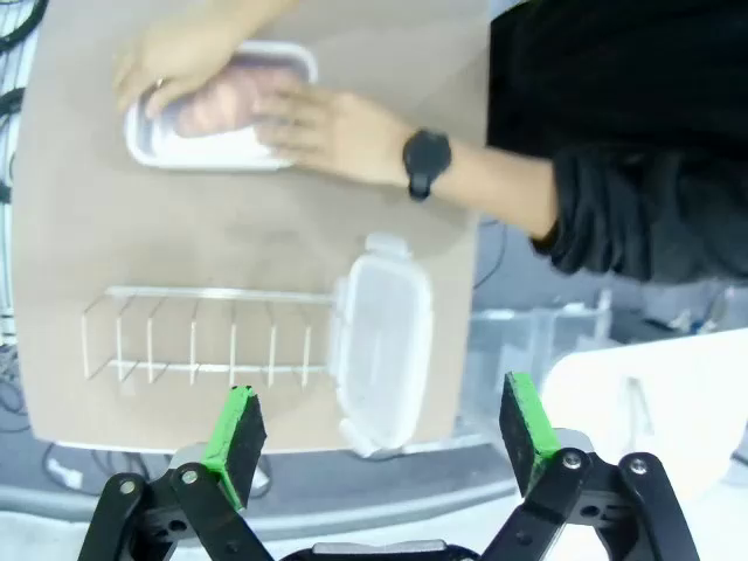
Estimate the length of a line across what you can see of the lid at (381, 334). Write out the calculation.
Physical size ≈ 22.1 cm
Edges: (373, 451), (389, 236)
Size in the image = √((389 - 373)² + (451 - 236)²) = 216 px
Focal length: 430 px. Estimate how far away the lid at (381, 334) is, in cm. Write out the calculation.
Depth = focal length × physical size / size in the image = 430 × 22.1 / 216 = 44.0 cm
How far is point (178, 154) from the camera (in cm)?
42.4
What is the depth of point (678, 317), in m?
2.04
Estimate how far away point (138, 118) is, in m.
0.36
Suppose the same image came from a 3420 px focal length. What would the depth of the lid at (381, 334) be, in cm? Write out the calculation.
Depth = focal length × physical size / size in the image = 3420 × 22.1 / 216 = 349.9 cm
